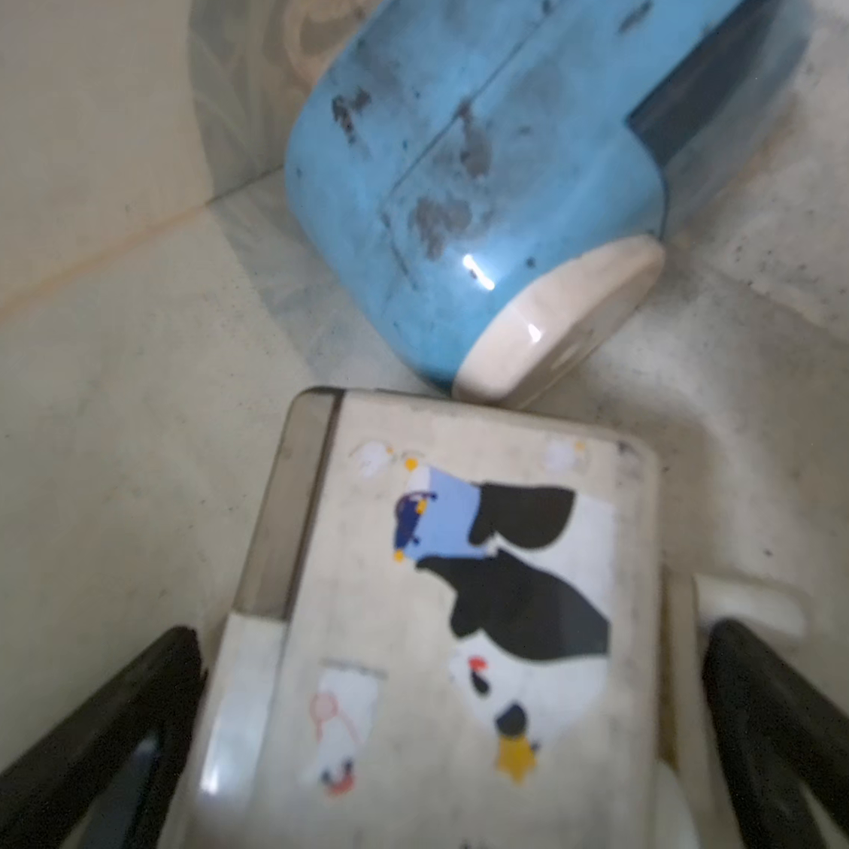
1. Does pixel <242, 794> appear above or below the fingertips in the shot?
Below
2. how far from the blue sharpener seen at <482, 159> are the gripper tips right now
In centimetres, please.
8.4
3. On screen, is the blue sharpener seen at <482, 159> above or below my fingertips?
Above
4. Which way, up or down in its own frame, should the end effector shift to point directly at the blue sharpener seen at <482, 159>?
up
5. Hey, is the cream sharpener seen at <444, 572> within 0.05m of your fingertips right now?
Yes
